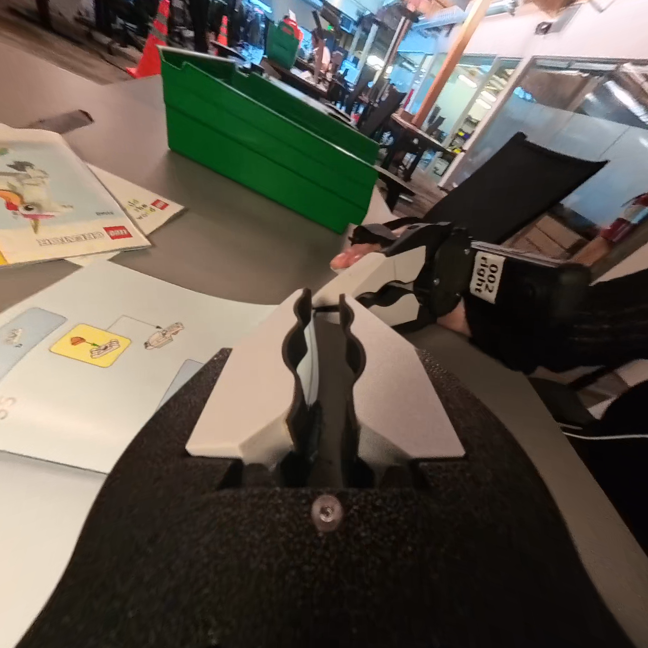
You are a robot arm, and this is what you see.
Q1. Give the depth of point (381, 289) relative to the camera.
A1. Approximately 23 cm.

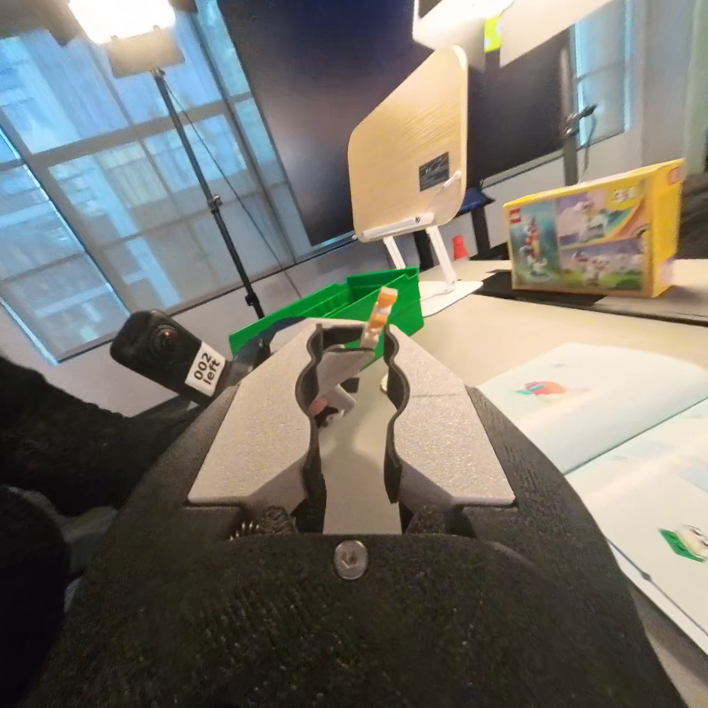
Q2. Give the depth of point (11, 258) relative to the camera.
A2. Approximately 233 cm.

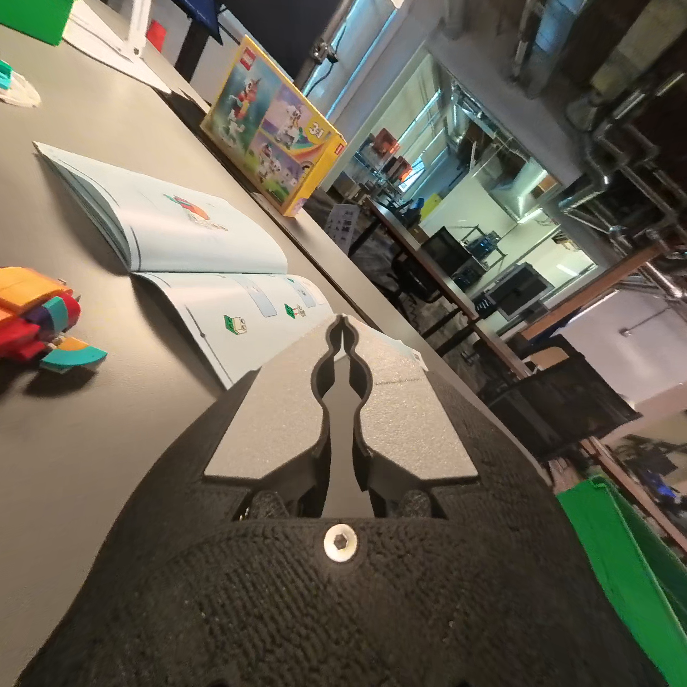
Q3. Give the depth of point (404, 27) relative to the camera.
A3. Approximately 403 cm.

